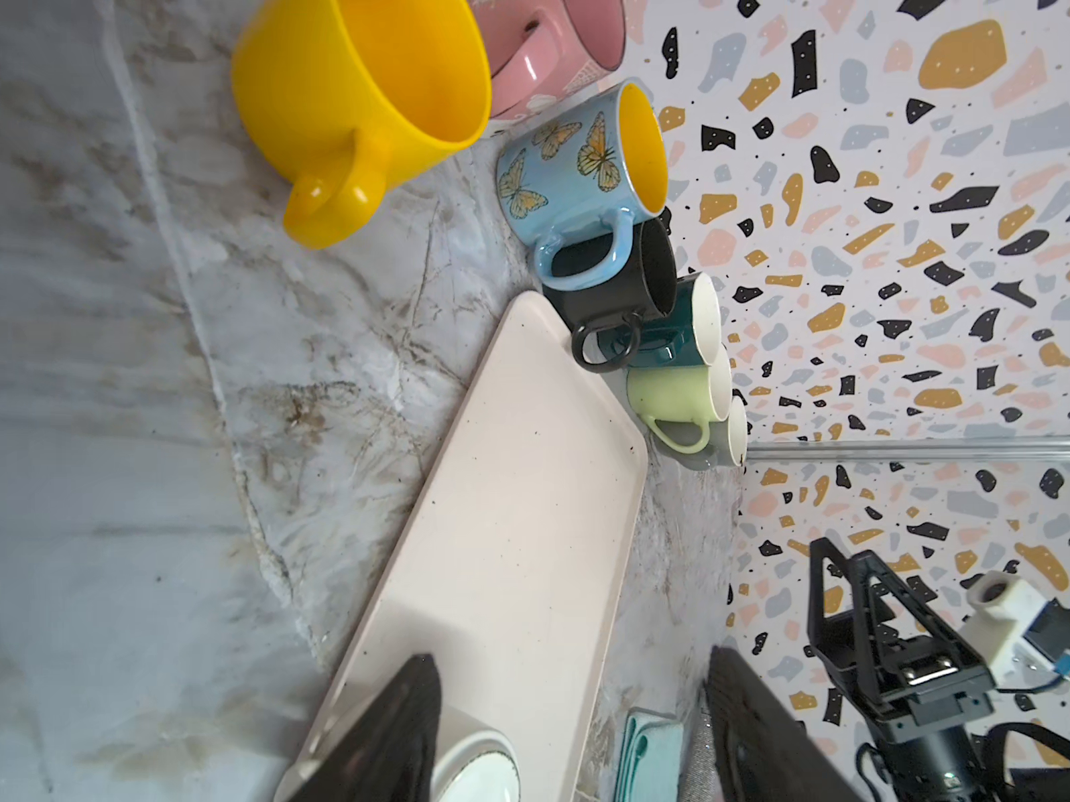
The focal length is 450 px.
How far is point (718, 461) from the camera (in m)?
0.539
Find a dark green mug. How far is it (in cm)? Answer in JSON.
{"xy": [677, 339], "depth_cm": 41.5}
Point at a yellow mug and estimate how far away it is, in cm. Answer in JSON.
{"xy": [360, 79], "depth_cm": 17.3}
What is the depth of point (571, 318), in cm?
41.3
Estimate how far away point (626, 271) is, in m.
0.361
